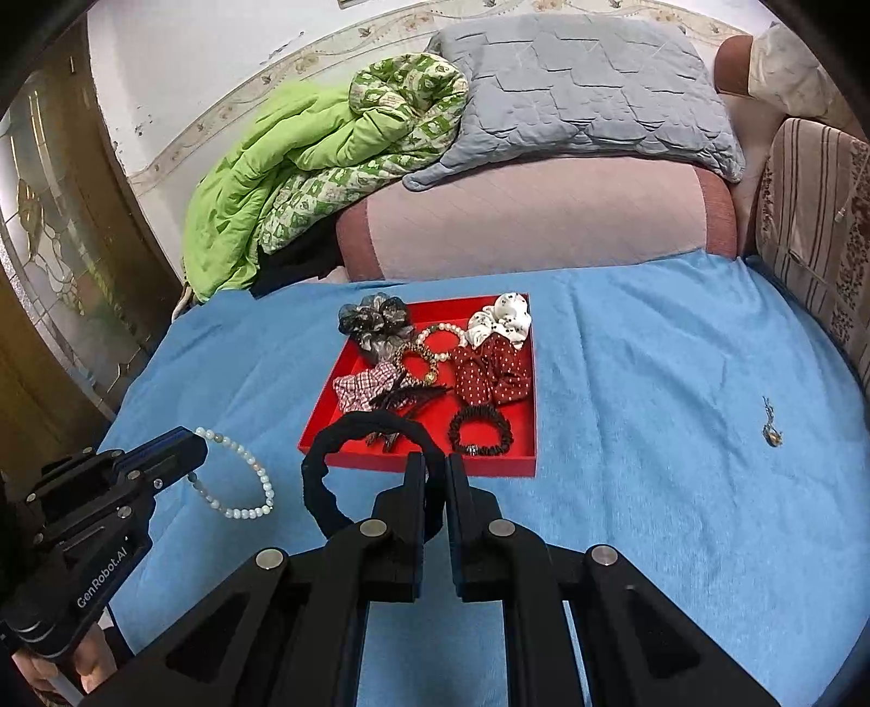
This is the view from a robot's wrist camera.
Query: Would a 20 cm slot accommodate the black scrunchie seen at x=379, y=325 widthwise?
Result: yes
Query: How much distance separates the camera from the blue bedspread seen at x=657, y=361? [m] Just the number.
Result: 0.315
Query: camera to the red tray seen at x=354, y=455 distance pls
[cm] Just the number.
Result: 30.6
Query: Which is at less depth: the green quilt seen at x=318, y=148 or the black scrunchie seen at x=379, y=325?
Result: black scrunchie
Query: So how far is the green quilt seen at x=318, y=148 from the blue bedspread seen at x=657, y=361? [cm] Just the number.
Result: 66.4
